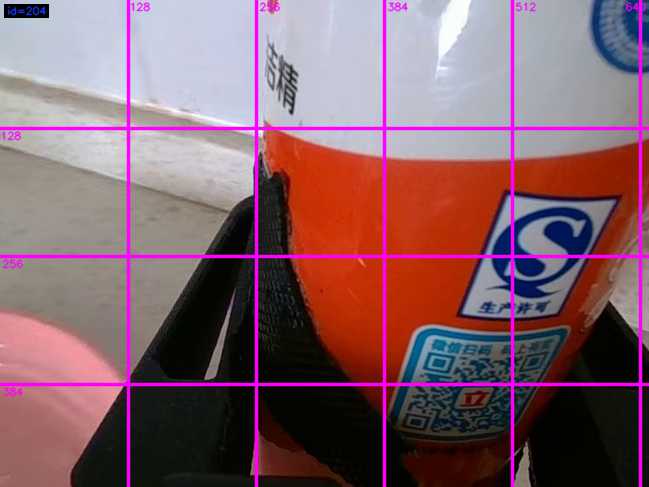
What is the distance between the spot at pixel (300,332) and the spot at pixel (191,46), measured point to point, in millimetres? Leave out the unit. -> 223
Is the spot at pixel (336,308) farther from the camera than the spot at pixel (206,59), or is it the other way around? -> spot at pixel (206,59)
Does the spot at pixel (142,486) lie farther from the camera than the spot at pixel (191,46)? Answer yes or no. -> No.
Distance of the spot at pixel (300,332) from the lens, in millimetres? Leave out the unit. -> 75
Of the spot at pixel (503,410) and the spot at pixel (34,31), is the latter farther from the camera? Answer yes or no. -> Yes.
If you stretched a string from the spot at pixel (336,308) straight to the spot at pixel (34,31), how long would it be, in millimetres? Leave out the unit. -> 295
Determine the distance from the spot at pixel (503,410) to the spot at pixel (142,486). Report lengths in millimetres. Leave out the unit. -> 46
